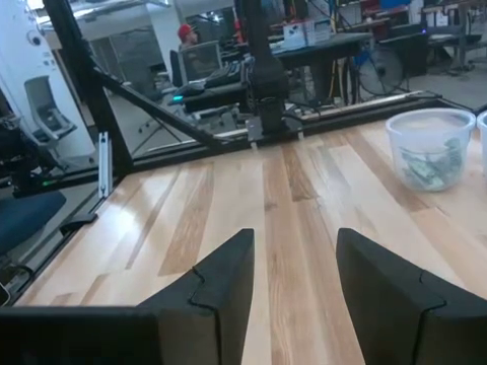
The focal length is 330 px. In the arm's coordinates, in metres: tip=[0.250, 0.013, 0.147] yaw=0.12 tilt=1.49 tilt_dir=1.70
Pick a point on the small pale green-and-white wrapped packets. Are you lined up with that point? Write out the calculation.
Small pale green-and-white wrapped packets: pixel (428, 168)
Going straight down, the gripper lands: below the image
Offset right in the image: about 0.175 m
Offset up in the image: about 0.291 m
Image right, in the arm's axes = (cos(yaw), sin(yaw)) = (cos(0.12), sin(0.12)) = (0.993, 0.120)
Image up, in the arm's axes = (-sin(yaw), cos(yaw)) = (-0.120, 0.993)
Move = offset right * image right + offset up * image up = 0.175 * (0.993, 0.120) + 0.291 * (-0.120, 0.993) = (0.139, 0.310) m
Target = tip + move = (0.250, 0.013) + (0.139, 0.310) = (0.389, 0.323) m
Distance to move = sqrt(0.139^2 + 0.310^2) = 0.340 m
Lined up (within 0.02 m)? 0.340 >= 0.02, so no
